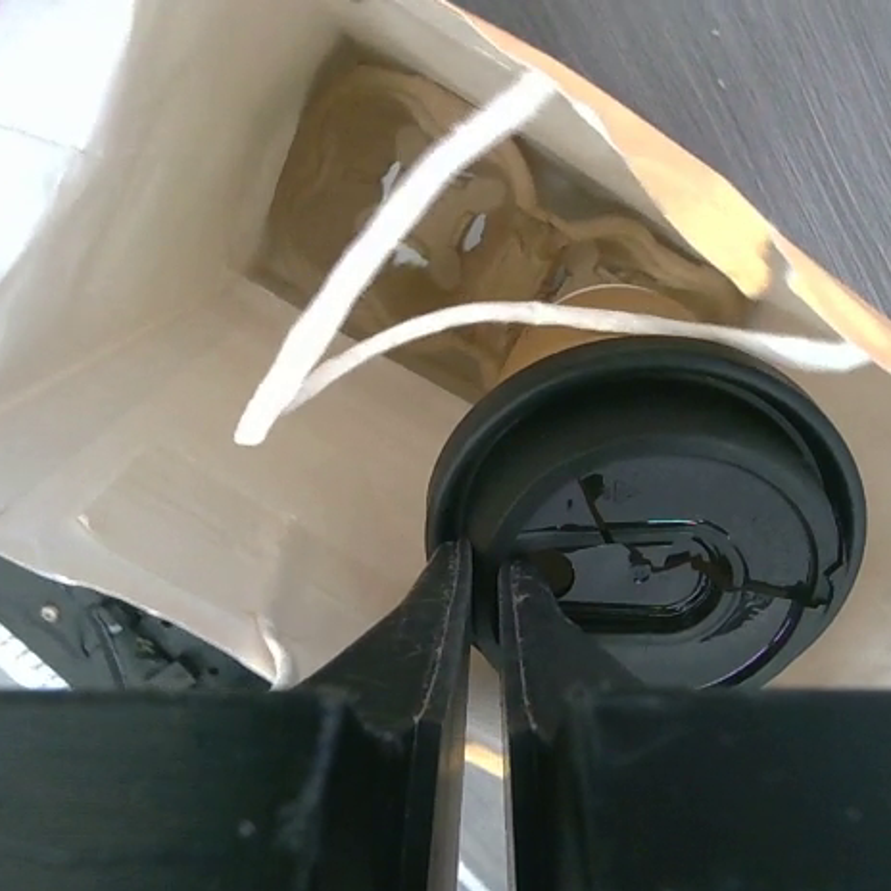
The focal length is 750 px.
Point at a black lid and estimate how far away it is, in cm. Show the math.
Pixel: (676, 488)
Endpoints: (490, 394), (840, 602)
Span in the image = √((840 - 490)² + (602 - 394)²) = 407 px
Actual span ≈ 8.2 cm
Distance = focal length · actual span / span in the image = 750 · 8.2 / 407 = 15.1 cm
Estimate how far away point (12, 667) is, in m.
0.437
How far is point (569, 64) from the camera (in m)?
0.344
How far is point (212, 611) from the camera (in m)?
0.169
